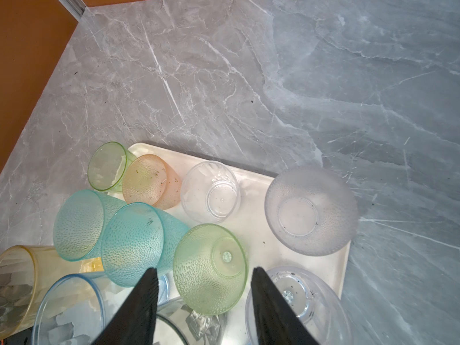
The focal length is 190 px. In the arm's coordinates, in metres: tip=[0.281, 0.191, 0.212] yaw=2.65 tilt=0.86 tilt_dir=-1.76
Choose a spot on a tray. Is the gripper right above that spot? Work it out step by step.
Tray: pixel (261, 185)
Spot straight below the gripper: (239, 258)
Gap right in the image ~ 0.022 m
Gap up in the image ~ 0.088 m
Image right, in the arm's axes = (cos(yaw), sin(yaw)) = (cos(2.65), sin(2.65)) = (-0.882, 0.472)
Image up, in the arm's axes = (-sin(yaw), cos(yaw)) = (-0.472, -0.882)
Move = gap right * image right + gap up * image up = 0.022 * (-0.882, 0.472) + 0.088 * (-0.472, -0.882) = (-0.061, -0.067) m
Goal = tip + move = (0.281, 0.191) + (-0.061, -0.067) = (0.220, 0.124) m
Length of the move = sqrt((-0.061)**2 + (-0.067)**2) = 0.091 m
Lined up (within 0.02 m)? 0.091 >= 0.02, so no
